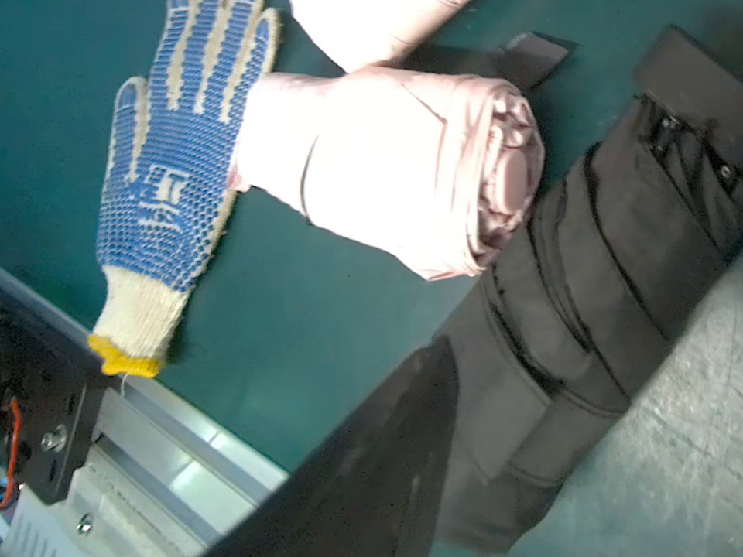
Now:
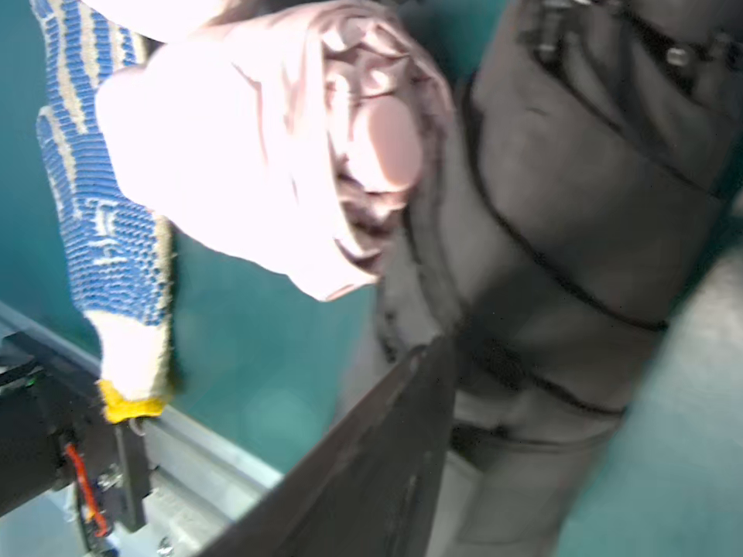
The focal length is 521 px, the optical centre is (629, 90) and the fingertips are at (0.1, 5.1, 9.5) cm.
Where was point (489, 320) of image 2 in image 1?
[580, 302]
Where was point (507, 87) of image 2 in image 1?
[629, 163]
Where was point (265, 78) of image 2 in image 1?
[451, 117]
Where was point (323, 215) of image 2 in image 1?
[463, 218]
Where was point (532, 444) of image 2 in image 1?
[581, 400]
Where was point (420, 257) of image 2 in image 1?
[539, 255]
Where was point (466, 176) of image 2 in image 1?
[587, 210]
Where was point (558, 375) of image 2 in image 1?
[608, 352]
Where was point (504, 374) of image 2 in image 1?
[581, 340]
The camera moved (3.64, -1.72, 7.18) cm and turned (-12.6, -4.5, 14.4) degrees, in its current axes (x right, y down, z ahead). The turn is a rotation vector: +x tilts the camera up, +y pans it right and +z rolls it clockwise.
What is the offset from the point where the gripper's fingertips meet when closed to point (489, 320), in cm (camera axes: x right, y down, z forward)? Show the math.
Same point in image 1: (580, 302)
Lens distortion: small
Corrected for the turn = (580, 302) rotated by (12.6, 4.5, -14.4) degrees = (660, 179)
Parallax in x = 660 - 489 = 171 px
Pixels from centre = 660 - 629 = 31 px
Depth = (focal length * move right - pixels from centre * move ahead) / parallax = (521 * 3.64 - 31 * 7.18) / 171 = (1896.44 - 222.58) / 171 = 1673.86 / 171 = 9.8 cm
Right of the camera ≈ -2.6 cm
Down from the camera ≈ 4.0 cm
From the fingertips = (right, down, depth) - fingertips = (-2.6, 4.0, 9.8) - (0.1, 5.1, 9.5) = (-2.7, -1.1, 0.3) cm
Between the fingers? maybe
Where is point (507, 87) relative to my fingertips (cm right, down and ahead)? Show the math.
Same point in image 1: (629, 163)
Lens distortion: small
Corrected for the turn = (629, 163) rotated by (12.6, 4.5, -14.4) degrees = (673, 42)
Parallax in x = 673 - 507 = 166 px
Pixels from centre = 673 - 629 = 44 px
Depth = (focal length * move right - pixels from centre * move ahead) / parallax = (521 * 3.64 - 44 * 7.18) / 166 = (1896.44 - 315.92) / 166 = 1580.52 / 166 = 9.5 cm
Right of the camera = (x - centre x) * depth / focal length = (507 - 629) * 9.5 / 521 = -2.2 cm
Down from the camera = (y - centre y) * depth / focal length = (87 - 90) * 9.5 / 521 = -0.1 cm
From the fingertips = (right, down, depth) - fingertips = (-2.2, -0.1, 9.5) - (0.1, 5.1, 9.5) = (-2.3, -5.2, 0.0) cm
Between the fingers? no
